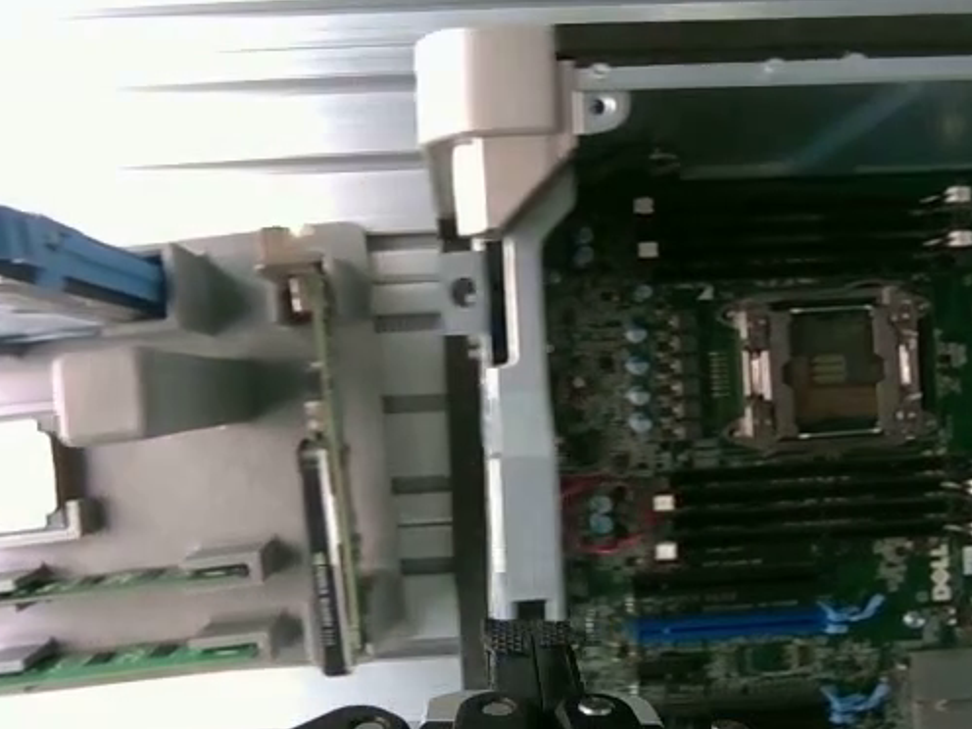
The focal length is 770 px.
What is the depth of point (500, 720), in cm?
10.3
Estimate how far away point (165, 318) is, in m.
0.333
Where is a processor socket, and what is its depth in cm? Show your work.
Position in the image: (829, 357)
Edges: (743, 371), (917, 365)
Size in pixels = sqrt((917 - 743)^2 + (371 - 365)^2) = 174 px
Actual size: about 8.3 cm
Distance = focal length * actual size / size in pixels = 770 * 8.3 / 174 = 36.7 cm
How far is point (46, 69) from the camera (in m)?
0.378
